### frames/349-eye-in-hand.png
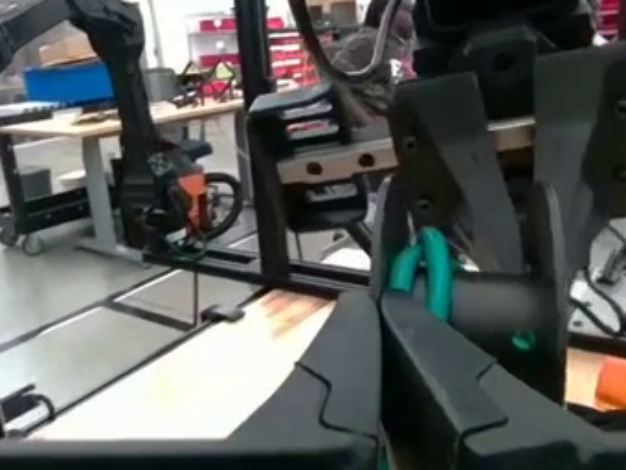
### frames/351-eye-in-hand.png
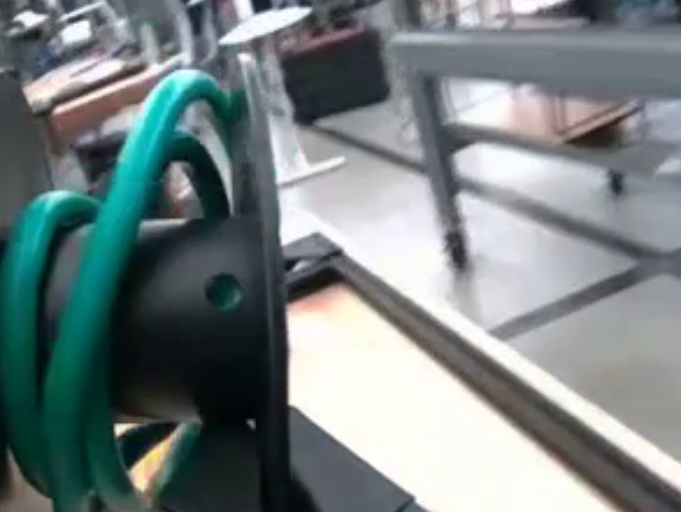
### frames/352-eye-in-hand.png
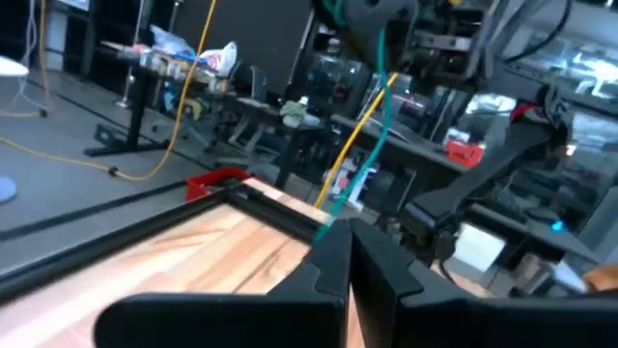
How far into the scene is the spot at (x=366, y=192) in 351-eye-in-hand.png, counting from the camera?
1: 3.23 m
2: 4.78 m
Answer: 1: 3.23 m
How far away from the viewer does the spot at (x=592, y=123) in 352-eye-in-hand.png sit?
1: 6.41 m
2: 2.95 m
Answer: 2: 2.95 m
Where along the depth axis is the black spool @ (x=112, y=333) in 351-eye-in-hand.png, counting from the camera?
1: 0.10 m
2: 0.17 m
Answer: 1: 0.10 m
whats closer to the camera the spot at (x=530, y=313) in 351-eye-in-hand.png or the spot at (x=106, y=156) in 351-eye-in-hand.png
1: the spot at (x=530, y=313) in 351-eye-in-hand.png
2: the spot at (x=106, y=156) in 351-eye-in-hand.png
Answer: 1: the spot at (x=530, y=313) in 351-eye-in-hand.png
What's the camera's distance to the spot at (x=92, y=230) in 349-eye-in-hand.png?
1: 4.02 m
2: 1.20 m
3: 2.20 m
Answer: 1: 4.02 m
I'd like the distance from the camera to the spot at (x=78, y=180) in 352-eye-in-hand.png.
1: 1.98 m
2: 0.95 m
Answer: 1: 1.98 m
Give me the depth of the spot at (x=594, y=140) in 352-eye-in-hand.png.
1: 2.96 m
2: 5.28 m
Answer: 1: 2.96 m
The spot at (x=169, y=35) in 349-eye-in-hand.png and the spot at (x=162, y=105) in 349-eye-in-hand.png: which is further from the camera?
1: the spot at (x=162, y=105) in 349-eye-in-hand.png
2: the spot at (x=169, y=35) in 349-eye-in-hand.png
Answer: 2: the spot at (x=169, y=35) in 349-eye-in-hand.png
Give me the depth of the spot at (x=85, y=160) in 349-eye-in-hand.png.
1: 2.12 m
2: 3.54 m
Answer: 2: 3.54 m
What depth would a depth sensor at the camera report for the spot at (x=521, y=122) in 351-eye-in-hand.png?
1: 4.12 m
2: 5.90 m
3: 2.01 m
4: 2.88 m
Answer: 3: 2.01 m
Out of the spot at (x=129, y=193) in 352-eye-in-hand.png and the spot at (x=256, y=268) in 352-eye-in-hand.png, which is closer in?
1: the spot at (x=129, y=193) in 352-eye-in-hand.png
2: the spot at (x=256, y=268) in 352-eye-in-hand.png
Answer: 2: the spot at (x=256, y=268) in 352-eye-in-hand.png
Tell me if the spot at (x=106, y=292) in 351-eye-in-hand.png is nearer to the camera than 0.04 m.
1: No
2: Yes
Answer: 1: No
